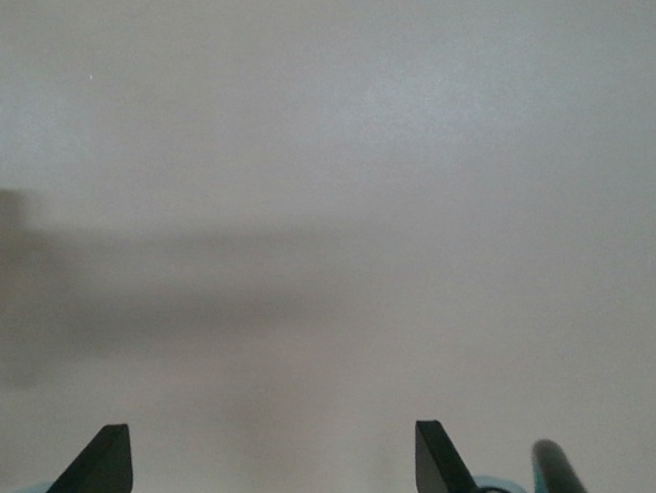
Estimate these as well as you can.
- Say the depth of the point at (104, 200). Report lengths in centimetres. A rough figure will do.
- 62 cm
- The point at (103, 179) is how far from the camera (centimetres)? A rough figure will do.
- 62 cm
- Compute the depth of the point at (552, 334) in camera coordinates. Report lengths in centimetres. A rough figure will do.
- 64 cm
